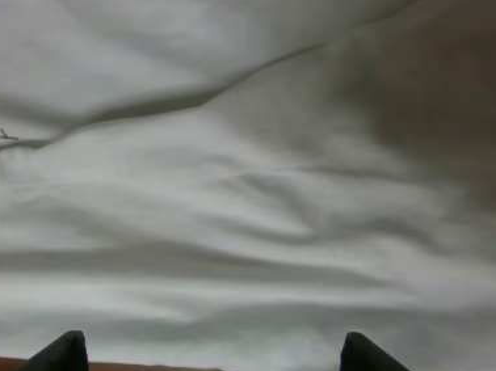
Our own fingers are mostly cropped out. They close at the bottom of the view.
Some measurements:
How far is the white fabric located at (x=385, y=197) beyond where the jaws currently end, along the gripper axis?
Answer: 0.072 meters
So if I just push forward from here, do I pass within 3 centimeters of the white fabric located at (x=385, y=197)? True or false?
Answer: false
